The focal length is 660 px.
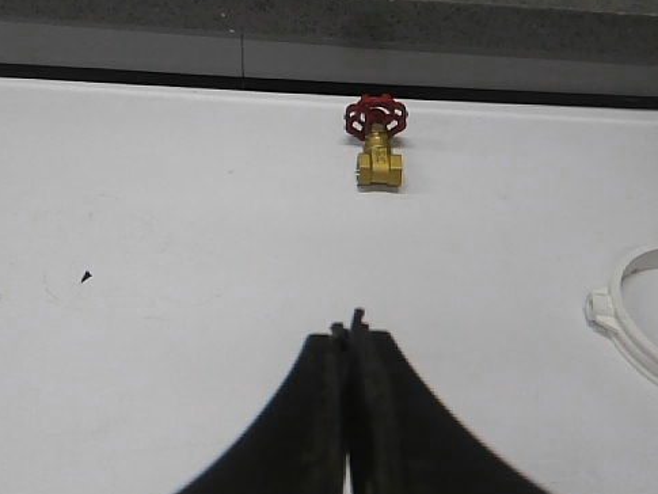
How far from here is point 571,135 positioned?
583 mm

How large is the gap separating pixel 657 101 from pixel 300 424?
0.634 metres

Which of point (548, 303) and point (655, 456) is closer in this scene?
point (655, 456)

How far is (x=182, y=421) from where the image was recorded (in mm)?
368

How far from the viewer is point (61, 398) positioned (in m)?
0.373

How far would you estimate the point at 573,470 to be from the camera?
0.360 m

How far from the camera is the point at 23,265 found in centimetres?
43.9

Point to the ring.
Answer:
(647,350)

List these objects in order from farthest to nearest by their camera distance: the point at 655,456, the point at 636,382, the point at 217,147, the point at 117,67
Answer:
1. the point at 117,67
2. the point at 217,147
3. the point at 636,382
4. the point at 655,456

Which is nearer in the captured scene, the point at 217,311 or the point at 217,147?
the point at 217,311

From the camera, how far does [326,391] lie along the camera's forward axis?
0.100 metres

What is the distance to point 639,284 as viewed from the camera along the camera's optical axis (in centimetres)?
46.0

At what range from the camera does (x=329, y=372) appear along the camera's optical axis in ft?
0.353

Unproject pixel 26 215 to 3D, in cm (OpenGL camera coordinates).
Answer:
(-21.1, 2.2, -47.1)

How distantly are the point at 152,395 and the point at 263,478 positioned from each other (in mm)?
321

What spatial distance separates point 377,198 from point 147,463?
25.3cm

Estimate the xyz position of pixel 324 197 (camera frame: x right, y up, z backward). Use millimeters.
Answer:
(-3, 38, -506)

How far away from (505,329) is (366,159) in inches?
6.56
